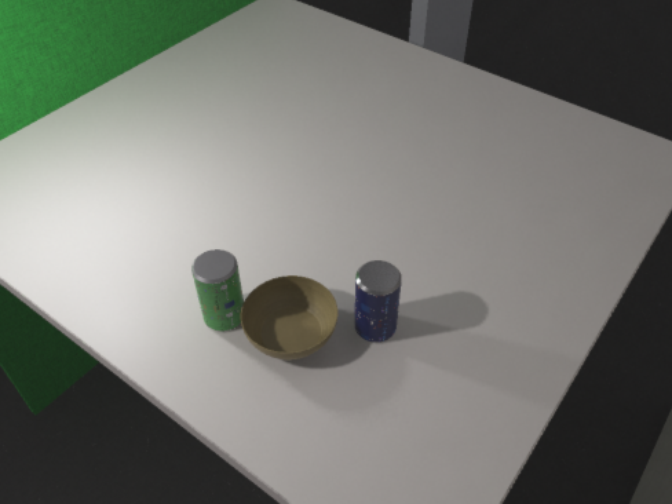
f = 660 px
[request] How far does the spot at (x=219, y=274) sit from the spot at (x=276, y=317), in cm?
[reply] 14 cm
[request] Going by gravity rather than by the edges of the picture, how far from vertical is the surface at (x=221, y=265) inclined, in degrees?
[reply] 90°
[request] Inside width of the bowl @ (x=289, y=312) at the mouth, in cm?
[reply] 14 cm
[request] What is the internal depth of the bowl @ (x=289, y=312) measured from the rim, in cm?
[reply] 5 cm
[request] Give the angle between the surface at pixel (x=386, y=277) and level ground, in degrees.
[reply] 0°
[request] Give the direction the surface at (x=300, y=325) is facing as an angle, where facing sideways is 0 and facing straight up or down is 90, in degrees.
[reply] 90°
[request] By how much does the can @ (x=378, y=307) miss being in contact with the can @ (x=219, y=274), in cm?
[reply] 17 cm
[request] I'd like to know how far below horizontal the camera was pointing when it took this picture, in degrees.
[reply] 47°
